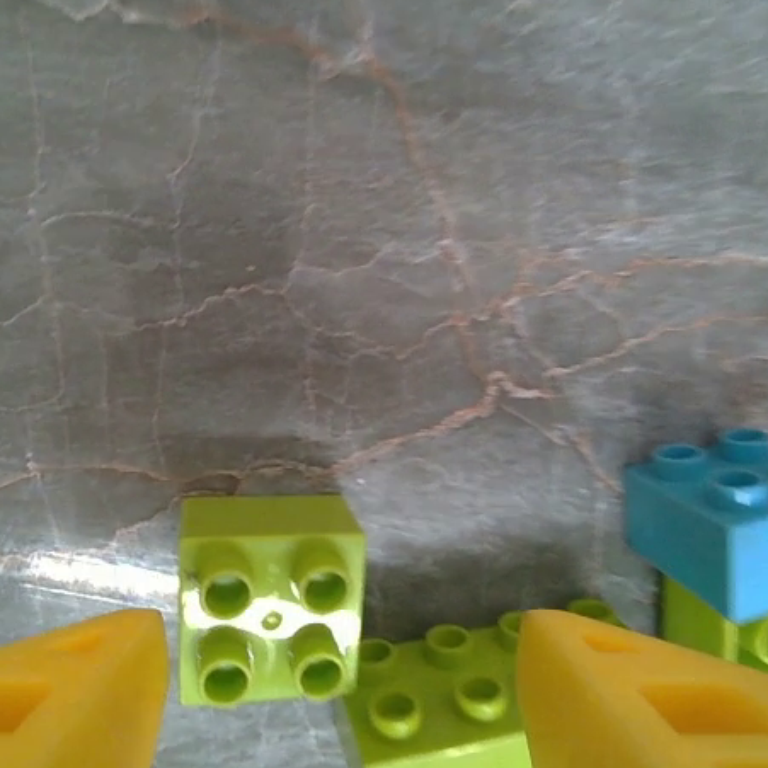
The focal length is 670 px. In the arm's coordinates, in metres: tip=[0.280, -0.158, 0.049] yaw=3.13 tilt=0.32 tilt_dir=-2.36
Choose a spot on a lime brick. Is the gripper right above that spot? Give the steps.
Lime brick: at (269, 566)
Where the gripper would land: (315, 576)
Error right in the picture: about -0.008 m
Error up in the picture: about 0.002 m
Picture right, in the arm's axes = (cos(yaw), sin(yaw)) = (cos(3.13), sin(3.13)) = (-1.000, 0.012)
Picture up, in the arm's axes = (-sin(yaw), cos(yaw)) = (-0.012, -1.000)
Move = error right * picture right + error up * picture up = -0.008 * (-1.000, 0.012) + 0.002 * (-0.012, -1.000) = (0.008, -0.002) m
Goal = tip + move = (0.280, -0.158) + (0.008, -0.002) = (0.288, -0.160) m
Distance to move = sqrt(0.008^2 + (-0.002)^2) = 0.008 m
Lined up (within 0.02 m)? 0.008 < 0.02, so yes
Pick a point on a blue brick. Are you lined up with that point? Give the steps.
Blue brick: at (762, 528)
Where the gripper would land: (315, 576)
Error right in the picture: about 0.076 m
Error up in the picture: about 0.005 m
Picture right, in the arm's axes = (cos(yaw), sin(yaw)) = (cos(3.13), sin(3.13)) = (-1.000, 0.012)
Picture up, in the arm's axes = (-sin(yaw), cos(yaw)) = (-0.012, -1.000)
Move = error right * picture right + error up * picture up = 0.076 * (-1.000, 0.012) + 0.005 * (-0.012, -1.000) = (-0.076, -0.004) m
Goal = tip + move = (0.280, -0.158) + (-0.076, -0.004) = (0.204, -0.162) m
Distance to move = sqrt((-0.076)^2 + (-0.004)^2) = 0.076 m
Lined up (within 0.02 m)? 0.076 >= 0.02, so no
